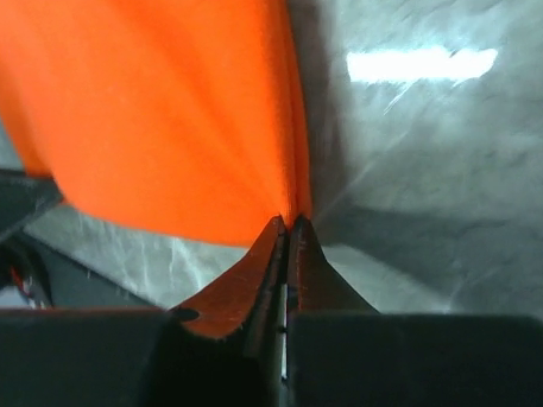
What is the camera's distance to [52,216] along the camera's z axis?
1.184 feet

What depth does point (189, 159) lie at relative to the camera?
178 mm

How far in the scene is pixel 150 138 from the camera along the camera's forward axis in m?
0.19

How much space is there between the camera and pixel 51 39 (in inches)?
8.19

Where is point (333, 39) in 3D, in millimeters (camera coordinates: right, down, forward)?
(16, -42, 116)

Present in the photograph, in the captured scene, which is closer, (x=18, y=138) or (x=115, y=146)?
(x=115, y=146)

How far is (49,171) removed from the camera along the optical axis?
28.6 cm

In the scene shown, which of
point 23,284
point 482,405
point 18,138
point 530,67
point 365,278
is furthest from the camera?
point 23,284

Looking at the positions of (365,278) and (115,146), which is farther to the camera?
(115,146)

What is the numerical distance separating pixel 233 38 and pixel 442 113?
0.06m

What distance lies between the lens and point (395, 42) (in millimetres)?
105

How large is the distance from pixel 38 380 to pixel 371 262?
4.85 inches

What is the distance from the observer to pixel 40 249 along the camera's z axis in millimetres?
424

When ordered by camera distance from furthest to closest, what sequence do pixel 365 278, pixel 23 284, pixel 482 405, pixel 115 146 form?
pixel 23 284, pixel 115 146, pixel 365 278, pixel 482 405

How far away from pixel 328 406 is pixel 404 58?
92 millimetres

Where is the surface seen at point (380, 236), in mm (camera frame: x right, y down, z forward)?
(33, 10, 139)

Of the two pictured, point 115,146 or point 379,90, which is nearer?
point 379,90

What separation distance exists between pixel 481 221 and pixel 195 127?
9.9 centimetres

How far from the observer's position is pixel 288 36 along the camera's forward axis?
4.82 inches

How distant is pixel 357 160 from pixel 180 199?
0.09 metres

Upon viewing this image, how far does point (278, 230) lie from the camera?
0.426 ft

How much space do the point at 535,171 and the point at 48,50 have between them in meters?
0.21

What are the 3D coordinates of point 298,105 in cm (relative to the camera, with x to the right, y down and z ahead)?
(0.8, -2.8, 13.1)
